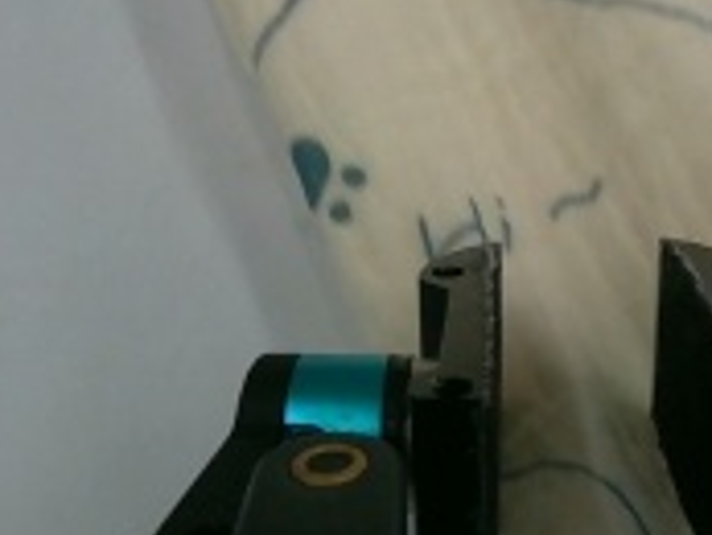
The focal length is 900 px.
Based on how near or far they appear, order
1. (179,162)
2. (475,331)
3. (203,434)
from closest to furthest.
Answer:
(475,331) < (203,434) < (179,162)

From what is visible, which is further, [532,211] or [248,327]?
[248,327]

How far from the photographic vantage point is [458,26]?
126 millimetres

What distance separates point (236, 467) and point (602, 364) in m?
0.042

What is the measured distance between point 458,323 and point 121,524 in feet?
0.219

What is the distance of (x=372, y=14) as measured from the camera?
5.17 inches

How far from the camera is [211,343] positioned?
133 mm

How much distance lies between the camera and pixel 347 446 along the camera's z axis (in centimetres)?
7.1

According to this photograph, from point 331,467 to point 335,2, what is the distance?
0.278ft

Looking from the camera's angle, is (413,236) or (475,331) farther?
(413,236)

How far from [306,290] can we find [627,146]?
5.0 cm

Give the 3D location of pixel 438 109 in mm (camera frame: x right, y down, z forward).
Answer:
(11, -21, 120)

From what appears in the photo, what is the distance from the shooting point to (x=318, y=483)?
67 mm

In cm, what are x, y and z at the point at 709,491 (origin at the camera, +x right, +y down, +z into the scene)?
(3.2, 2.0, 7.7)

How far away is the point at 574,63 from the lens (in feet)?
0.391

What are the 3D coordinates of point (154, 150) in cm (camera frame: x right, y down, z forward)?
(-3.2, -1.9, 15.1)

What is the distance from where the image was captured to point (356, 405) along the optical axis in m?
0.080

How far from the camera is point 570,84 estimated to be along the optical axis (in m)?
0.117

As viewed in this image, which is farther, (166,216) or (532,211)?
(166,216)

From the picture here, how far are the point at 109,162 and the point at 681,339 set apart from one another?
0.330ft

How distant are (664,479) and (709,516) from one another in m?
0.013

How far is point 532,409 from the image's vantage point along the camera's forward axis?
9.5 cm

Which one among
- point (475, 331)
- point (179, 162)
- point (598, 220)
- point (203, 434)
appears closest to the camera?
point (475, 331)
